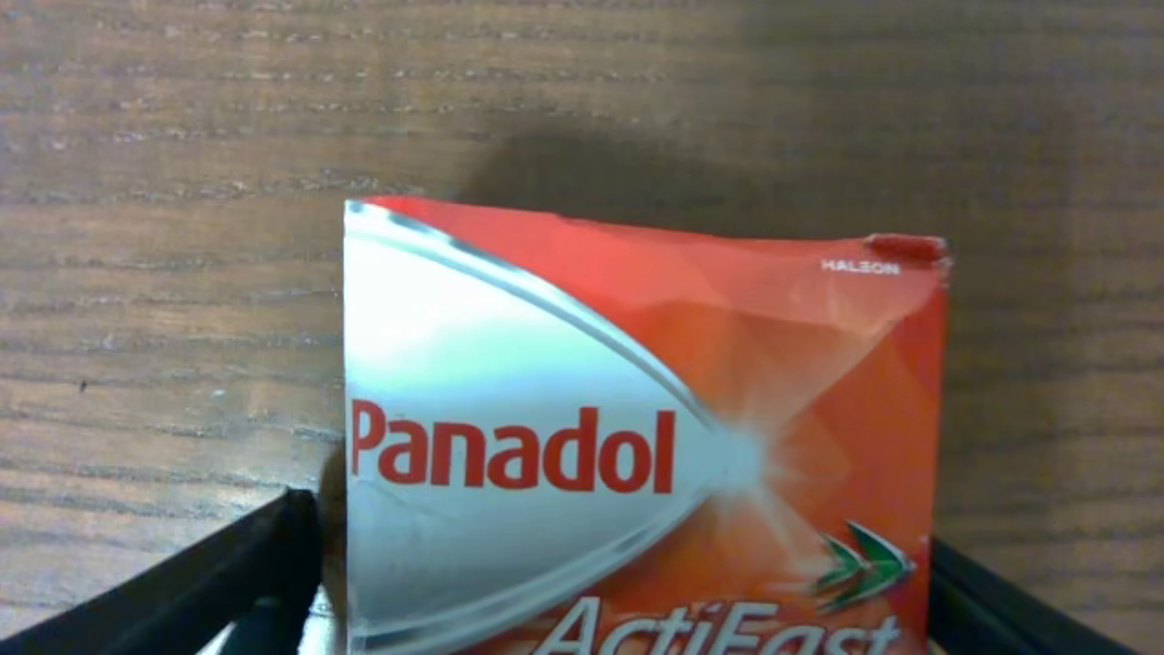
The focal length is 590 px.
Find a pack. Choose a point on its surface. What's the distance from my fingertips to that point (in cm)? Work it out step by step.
Where the fingertips would meet: at (575, 541), depth ≈ 9.5 cm
Pack: at (644, 397), depth ≈ 6.4 cm
Forward = object depth - fingertip depth = 6.4 - 9.5 = -3.1 cm
Right of the fingertips ≈ 0.8 cm
Down from the fingertips ≈ -2.7 cm
Straight-line distance = √(forward² + right² + down²) = √((-3.1)² + 0.8² + (-2.7)²) = 4.2 cm
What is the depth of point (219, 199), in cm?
9.9
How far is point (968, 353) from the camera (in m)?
0.10
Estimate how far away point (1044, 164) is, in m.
0.10
